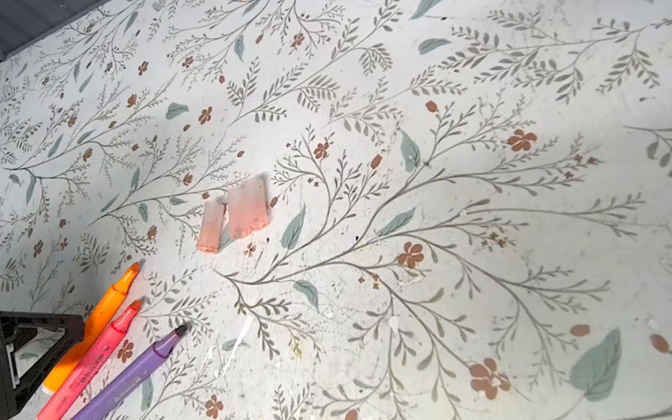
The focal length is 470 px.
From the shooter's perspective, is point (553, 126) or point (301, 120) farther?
point (301, 120)

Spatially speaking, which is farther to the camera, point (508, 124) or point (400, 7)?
point (400, 7)

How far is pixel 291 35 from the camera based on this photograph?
406 millimetres

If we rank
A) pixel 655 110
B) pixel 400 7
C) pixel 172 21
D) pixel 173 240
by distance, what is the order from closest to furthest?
pixel 655 110, pixel 400 7, pixel 173 240, pixel 172 21

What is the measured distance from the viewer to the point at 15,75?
0.68 metres

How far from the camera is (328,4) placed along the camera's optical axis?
397 mm

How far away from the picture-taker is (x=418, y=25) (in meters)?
0.34

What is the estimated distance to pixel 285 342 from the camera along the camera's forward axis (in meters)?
0.30

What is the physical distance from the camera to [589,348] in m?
0.23

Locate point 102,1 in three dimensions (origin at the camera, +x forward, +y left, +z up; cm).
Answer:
(64.9, 33.6, 28.2)

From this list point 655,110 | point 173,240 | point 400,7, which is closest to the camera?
point 655,110

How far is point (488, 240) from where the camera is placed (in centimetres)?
26.5

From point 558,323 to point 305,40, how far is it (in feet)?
0.93

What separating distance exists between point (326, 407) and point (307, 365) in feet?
0.09

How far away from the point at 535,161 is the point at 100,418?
35.0 cm

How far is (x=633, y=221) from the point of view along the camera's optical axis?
234mm

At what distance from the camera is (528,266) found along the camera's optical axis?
25.0cm

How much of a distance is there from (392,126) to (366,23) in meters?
0.10

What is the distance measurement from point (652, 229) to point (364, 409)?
171mm

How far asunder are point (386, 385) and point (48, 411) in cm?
27.6

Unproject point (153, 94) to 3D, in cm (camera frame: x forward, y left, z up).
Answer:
(47.9, 19.2, 11.4)

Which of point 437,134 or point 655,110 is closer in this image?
point 655,110

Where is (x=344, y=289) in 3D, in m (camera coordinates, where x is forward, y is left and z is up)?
(0.298, -0.005, -0.047)
